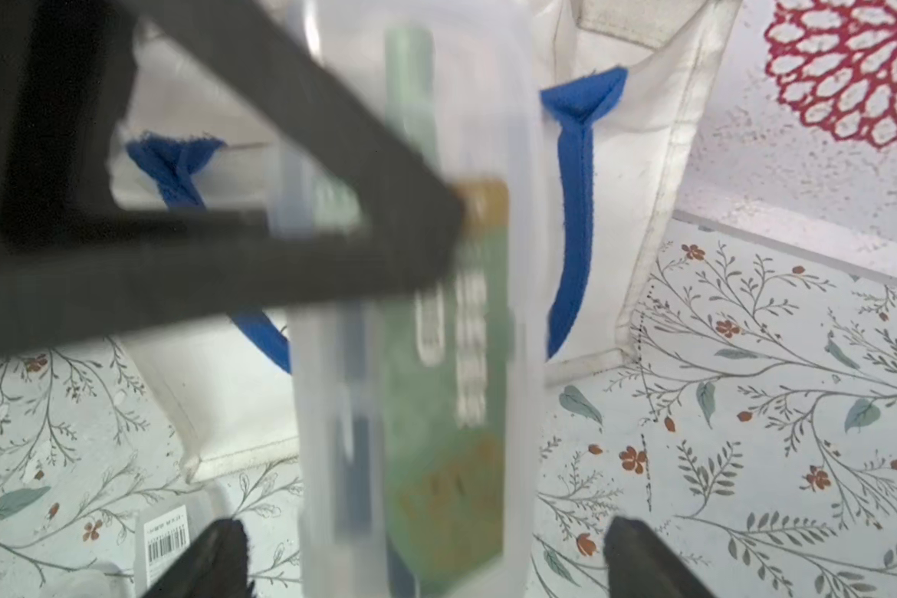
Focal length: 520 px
1. can u tell if the canvas bag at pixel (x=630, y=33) is left or right of gripper
right
2. Tell me whether the hand should shift up or down, as the wrist camera sees it, to point at the canvas bag.
up
3. How far ahead of the fingertips is the canvas bag, measured along the gripper's pointing direction? Use centimeters.
23.4 cm
